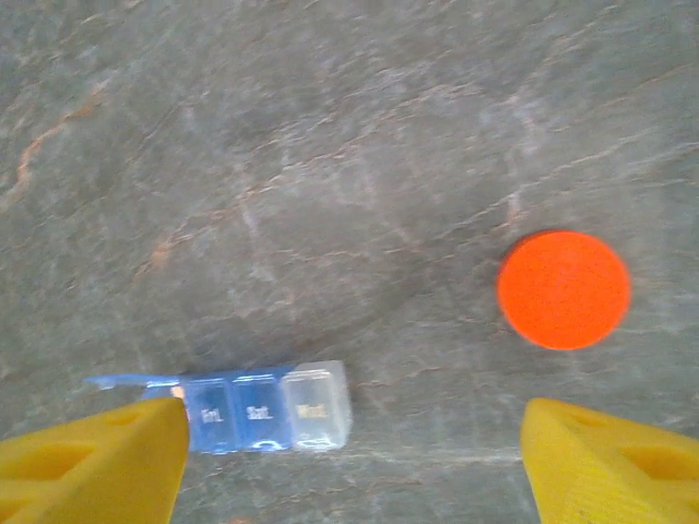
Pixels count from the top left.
In camera coordinates, the point at <214, 99> has a depth of 23.1 cm.
Relative to the camera, the point at <243, 193> sits at a depth of 23.3 cm.
Between the point at <556, 80> and the point at <52, 198>, the one that lies farther from the camera is the point at <52, 198>.
The segment joining the point at <168, 420> and the point at <52, 198> has a length of 24.8 cm.
Checking the point at <168, 420> against the point at <73, 275>, the one with less depth is the point at <168, 420>.
The actual distance between the point at <214, 99> and the point at <121, 472> is close to 20.6 cm.
The vector from the point at <73, 275> to the point at <243, 193> has a length of 13.1 cm.
